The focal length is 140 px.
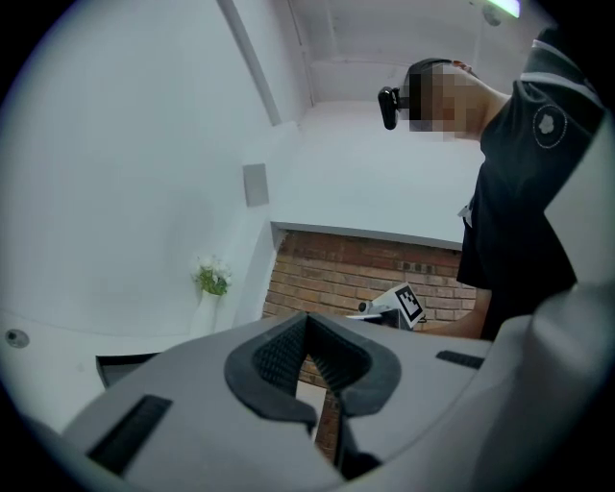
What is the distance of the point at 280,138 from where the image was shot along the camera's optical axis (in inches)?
28.01

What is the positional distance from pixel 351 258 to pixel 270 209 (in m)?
0.505

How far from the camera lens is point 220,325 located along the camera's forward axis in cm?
55.1

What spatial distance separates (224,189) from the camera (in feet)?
1.963

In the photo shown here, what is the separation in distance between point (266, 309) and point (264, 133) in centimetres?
107.5

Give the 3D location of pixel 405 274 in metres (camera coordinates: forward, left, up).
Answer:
(0.654, -0.508, -0.147)

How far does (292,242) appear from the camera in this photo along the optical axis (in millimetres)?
857

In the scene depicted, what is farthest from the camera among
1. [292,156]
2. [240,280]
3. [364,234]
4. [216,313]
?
[292,156]

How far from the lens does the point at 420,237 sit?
0.583 meters

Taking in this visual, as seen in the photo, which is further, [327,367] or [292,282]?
[292,282]

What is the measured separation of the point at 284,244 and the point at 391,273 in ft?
2.013

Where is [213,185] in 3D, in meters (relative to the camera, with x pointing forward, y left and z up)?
(0.538, 0.401, 0.258)

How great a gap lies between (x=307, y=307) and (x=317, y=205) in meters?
0.526

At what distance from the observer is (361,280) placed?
69.7 cm

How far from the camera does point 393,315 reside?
177 millimetres

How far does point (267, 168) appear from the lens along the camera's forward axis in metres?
0.664

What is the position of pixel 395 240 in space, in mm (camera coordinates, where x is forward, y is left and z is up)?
(656, -439, 25)

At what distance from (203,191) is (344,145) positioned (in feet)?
3.028

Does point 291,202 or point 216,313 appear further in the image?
point 291,202

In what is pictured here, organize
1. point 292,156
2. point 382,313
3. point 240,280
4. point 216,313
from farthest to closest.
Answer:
point 292,156, point 240,280, point 216,313, point 382,313

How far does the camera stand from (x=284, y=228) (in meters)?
0.803

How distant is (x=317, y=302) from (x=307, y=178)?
27.53 inches
